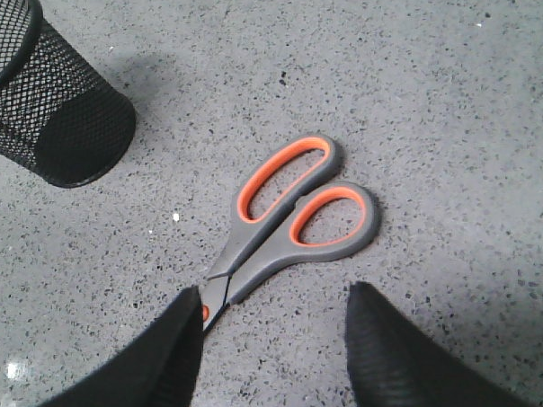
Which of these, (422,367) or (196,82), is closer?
(422,367)

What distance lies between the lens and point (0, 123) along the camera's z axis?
24.6 centimetres

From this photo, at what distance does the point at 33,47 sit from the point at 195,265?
0.143 m

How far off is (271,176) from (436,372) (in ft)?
0.650

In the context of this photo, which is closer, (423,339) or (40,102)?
(423,339)

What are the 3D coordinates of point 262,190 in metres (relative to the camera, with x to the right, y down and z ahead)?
(-0.005, -0.008, 0.263)

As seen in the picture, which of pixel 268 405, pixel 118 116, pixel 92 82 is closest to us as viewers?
pixel 268 405

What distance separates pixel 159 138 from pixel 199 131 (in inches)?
1.17

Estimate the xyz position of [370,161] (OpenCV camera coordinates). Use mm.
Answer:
(56, -24, 248)

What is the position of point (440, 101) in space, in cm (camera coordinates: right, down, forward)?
(9.6, -5.8, 24.9)

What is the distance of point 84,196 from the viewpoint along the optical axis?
0.990ft

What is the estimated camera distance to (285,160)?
25.9 centimetres

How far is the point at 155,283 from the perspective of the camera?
0.846 feet

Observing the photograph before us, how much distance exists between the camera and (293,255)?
0.228 meters

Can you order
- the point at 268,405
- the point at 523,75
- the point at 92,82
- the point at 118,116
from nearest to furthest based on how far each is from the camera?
the point at 268,405, the point at 523,75, the point at 92,82, the point at 118,116

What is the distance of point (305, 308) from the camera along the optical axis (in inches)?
8.89

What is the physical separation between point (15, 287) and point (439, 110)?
281 mm

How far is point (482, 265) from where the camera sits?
0.681ft

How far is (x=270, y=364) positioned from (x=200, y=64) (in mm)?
214

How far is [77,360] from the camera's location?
0.828 feet

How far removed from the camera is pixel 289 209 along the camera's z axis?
9.56 inches

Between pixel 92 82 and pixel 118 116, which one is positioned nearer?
pixel 92 82

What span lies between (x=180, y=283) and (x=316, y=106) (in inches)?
5.33
